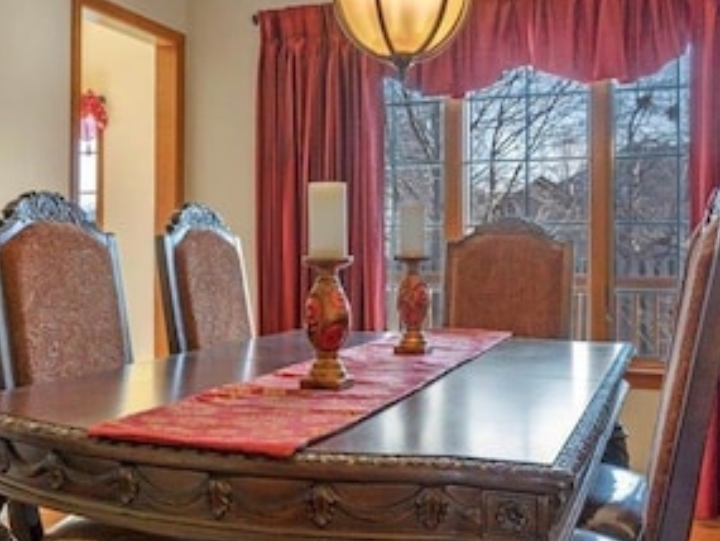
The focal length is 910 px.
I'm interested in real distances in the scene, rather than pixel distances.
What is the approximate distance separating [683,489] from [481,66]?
9.37 feet

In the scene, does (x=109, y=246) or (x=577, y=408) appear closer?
(x=577, y=408)

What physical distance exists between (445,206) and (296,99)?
0.85m

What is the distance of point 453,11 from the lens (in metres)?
2.14

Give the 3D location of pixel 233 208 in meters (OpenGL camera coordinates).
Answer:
(-0.63, 0.31, -4.50)

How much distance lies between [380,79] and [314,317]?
101 inches

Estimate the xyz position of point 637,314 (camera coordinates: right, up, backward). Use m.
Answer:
(1.15, -0.18, -3.92)

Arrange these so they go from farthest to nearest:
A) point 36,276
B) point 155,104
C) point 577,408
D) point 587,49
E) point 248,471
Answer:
1. point 155,104
2. point 587,49
3. point 36,276
4. point 577,408
5. point 248,471

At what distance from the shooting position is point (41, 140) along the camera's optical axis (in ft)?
11.4

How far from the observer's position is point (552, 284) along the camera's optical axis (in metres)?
3.19

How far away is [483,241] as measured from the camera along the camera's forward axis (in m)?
3.31

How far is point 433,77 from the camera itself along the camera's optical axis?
4.03 meters

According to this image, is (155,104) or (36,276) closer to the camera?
(36,276)

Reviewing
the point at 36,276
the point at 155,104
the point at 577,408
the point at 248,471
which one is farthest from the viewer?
the point at 155,104

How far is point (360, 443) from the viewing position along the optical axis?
4.42 ft

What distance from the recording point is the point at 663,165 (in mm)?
3886

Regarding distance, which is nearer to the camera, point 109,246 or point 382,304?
point 109,246

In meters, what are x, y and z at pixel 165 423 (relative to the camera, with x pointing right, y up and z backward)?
(-0.31, -0.25, -1.45)

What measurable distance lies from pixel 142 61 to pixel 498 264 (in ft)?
9.65

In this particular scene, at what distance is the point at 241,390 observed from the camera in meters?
1.78

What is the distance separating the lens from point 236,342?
2757 mm

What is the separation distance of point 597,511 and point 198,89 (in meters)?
3.18

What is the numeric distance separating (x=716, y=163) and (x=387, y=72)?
57.3 inches
